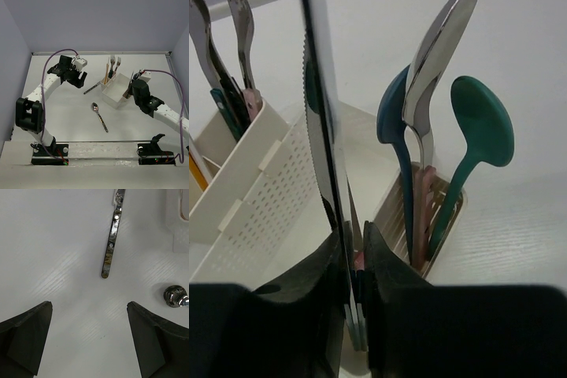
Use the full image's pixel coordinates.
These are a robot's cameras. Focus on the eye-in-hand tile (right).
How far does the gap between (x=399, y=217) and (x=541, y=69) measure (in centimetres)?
26.7

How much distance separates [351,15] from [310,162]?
245 mm

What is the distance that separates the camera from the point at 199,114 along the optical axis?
42.9cm

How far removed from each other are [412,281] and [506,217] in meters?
0.257

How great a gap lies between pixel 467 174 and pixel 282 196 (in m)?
0.195

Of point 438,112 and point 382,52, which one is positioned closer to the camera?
point 438,112

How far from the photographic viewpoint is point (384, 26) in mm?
414

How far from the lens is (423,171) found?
0.179m

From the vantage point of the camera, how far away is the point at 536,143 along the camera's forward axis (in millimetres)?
327

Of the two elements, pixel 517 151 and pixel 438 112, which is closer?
pixel 517 151

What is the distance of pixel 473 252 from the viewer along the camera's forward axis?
305mm

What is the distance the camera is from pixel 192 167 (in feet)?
0.790

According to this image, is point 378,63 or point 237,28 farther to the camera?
point 378,63

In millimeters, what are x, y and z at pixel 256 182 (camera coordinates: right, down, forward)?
(-103, -6, 261)

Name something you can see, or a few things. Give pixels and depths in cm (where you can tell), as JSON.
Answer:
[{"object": "dark blue spoon", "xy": [393, 110], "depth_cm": 15.1}, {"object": "serrated knife", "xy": [321, 118]}, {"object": "teal spoon", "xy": [480, 118], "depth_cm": 13.4}, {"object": "metal spoon", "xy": [433, 56], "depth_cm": 12.1}]

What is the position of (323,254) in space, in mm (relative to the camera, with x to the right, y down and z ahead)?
(-18, 22, 103)

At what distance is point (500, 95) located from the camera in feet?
1.152

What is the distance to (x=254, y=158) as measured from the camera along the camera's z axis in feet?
0.819
